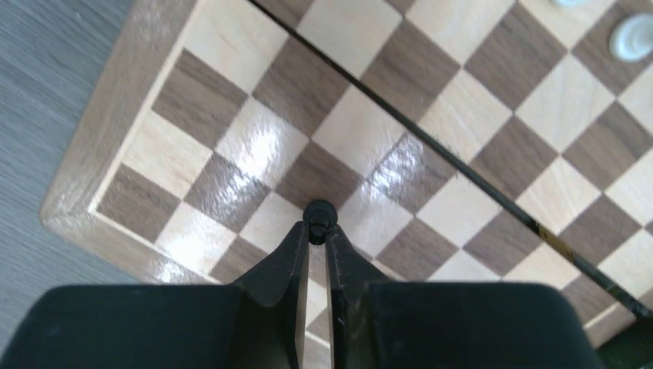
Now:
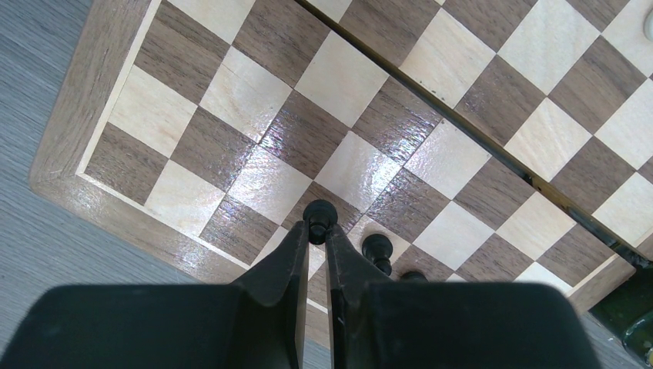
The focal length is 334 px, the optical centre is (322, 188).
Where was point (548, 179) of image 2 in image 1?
[556, 232]
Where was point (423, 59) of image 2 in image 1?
[440, 116]
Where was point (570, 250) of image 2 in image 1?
[574, 298]
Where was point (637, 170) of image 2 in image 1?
[643, 227]
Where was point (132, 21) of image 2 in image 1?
[151, 69]
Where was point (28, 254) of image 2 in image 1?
[33, 279]
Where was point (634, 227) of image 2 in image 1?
[637, 280]
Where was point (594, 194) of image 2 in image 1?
[600, 247]
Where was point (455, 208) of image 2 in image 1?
[463, 256]
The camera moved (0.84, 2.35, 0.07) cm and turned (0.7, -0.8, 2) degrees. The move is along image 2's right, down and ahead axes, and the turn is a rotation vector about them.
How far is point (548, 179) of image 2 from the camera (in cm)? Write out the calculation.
Match in image 1: (556, 232)
Lens distortion: small
With the camera's turn undone = (556, 232) rotated by (-0.7, 0.8, -2) degrees = (565, 228)
Parallax in y = 228 - 179 = 49 px
Pixels from centre = 228 - 188 = 40 px
Depth = (focal length × move down - pixels from centre × move ahead) / parallax = (334 × 2.35 - 40 × 0.07) / 49 = (784.9 - 2.8) / 49 = 782.1 / 49 = 16.0 cm
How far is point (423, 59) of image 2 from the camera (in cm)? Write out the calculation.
Match in image 1: (440, 116)
Lens distortion: small
With the camera's turn undone = (440, 116) rotated by (-0.7, 0.8, -2) degrees = (442, 116)
Parallax in y = 116 - 59 = 57 px
Pixels from centre = 116 - 188 = -72 px
Depth = (focal length × move down - pixels from centre × move ahead) / parallax = (334 × 2.35 - (-72) × 0.07) / 57 = (784.9 - (-5.04)) / 57 = 789.94 / 57 = 13.9 cm
